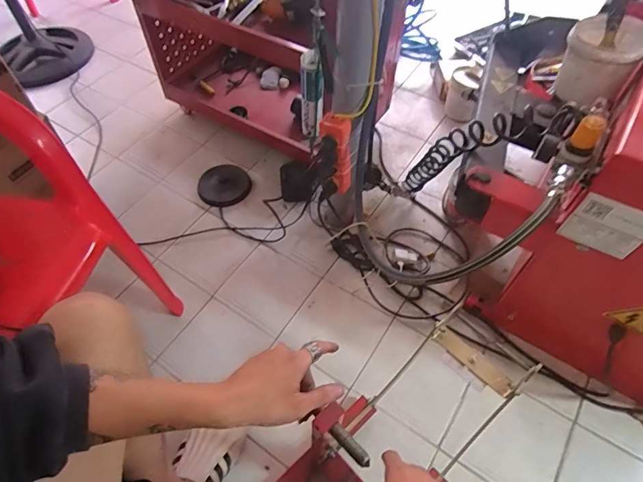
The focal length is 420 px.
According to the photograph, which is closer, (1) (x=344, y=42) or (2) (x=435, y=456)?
(1) (x=344, y=42)

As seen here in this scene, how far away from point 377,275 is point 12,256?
791 mm

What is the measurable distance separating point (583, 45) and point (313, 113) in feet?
1.820

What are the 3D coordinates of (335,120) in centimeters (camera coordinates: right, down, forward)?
(2.6, -25.0, 87.5)

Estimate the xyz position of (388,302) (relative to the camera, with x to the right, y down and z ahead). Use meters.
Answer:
(0.165, 0.153, 1.060)

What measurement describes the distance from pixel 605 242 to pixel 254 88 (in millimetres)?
1262

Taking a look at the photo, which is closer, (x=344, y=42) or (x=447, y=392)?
(x=344, y=42)

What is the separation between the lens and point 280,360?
470mm

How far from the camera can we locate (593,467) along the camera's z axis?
0.863 meters

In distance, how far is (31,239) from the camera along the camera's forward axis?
2.350ft

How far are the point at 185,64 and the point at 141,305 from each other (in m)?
0.974

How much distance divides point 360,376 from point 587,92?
0.737m

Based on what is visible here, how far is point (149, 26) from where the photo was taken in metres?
1.406

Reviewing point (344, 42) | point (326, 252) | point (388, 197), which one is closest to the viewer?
point (344, 42)

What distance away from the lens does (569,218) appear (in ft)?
2.343

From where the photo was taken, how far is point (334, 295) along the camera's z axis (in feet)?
3.513

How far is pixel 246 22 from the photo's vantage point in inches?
48.04

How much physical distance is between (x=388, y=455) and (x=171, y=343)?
2.215 ft

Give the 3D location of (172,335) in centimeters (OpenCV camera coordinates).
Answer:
(-37.5, 23.5, 102.5)

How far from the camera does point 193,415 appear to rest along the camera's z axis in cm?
42.2

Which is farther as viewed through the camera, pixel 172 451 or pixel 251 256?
pixel 251 256

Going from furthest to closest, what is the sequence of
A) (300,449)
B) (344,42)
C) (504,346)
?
1. (504,346)
2. (300,449)
3. (344,42)

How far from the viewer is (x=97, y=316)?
0.455 m
